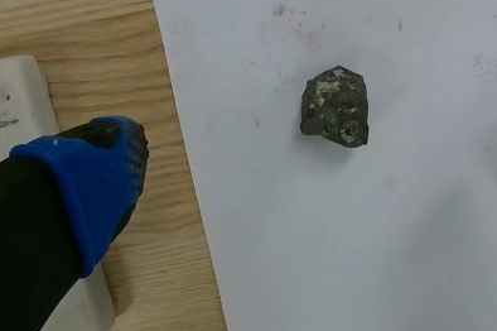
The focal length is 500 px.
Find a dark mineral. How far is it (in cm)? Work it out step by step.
Location: (333, 100)
Endpoints: (334, 67), (334, 142)
Size in the image = 142 - 67 = 75 px
Physical size ~ 2.4 cm
Depth = focal length * physical size / size in the image = 500 * 2.4 / 75 = 16.0 cm
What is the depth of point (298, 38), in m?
0.17
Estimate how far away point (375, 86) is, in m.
0.17
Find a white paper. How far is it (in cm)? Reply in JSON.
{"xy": [406, 296], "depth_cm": 18.1}
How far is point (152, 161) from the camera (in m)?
0.18
